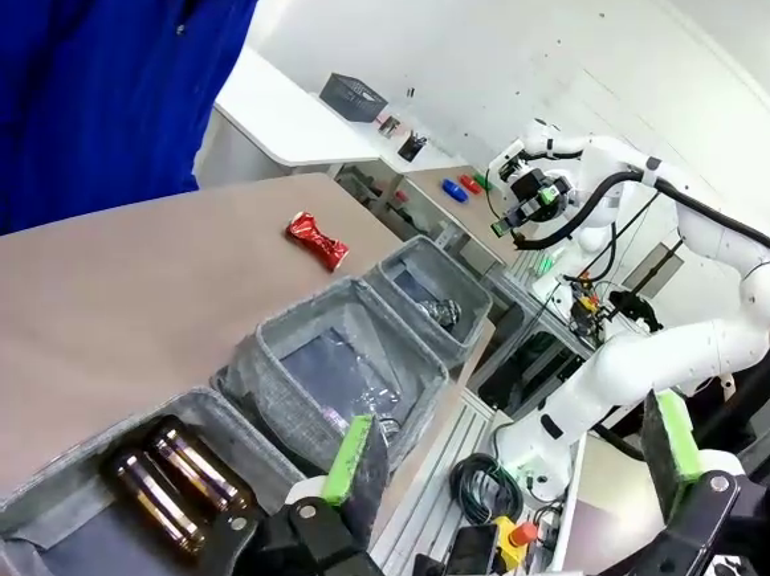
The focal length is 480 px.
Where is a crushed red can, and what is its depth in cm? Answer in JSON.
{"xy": [331, 250], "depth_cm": 87.4}
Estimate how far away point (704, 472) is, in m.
0.092
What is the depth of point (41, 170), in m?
0.506
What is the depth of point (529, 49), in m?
2.806
